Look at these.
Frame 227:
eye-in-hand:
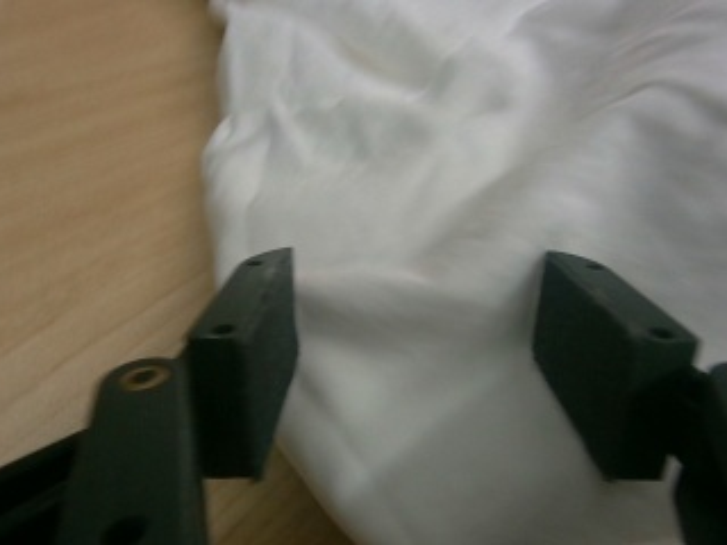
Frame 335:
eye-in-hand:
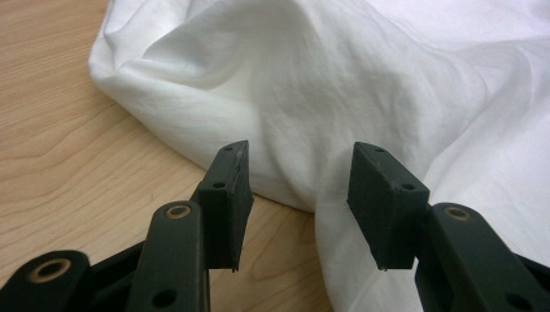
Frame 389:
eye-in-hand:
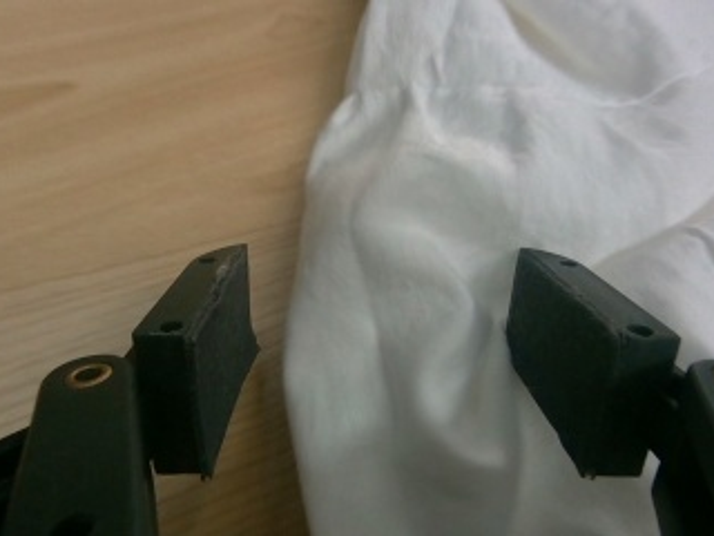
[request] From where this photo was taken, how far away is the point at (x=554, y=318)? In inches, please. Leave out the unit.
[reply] 3.4
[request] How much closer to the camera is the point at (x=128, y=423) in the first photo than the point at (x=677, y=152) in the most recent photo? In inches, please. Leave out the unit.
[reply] 3.6
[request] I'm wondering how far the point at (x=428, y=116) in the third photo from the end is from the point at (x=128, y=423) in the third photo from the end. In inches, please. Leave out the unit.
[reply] 6.5
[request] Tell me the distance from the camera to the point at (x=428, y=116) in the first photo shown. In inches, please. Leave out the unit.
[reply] 7.7
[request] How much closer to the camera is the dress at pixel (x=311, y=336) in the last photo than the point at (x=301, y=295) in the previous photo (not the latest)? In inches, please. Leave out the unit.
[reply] 1.1
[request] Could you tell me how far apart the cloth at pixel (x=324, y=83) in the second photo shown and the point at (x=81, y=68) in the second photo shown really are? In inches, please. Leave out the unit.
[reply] 6.5
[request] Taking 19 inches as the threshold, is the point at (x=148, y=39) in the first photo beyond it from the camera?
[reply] Nope
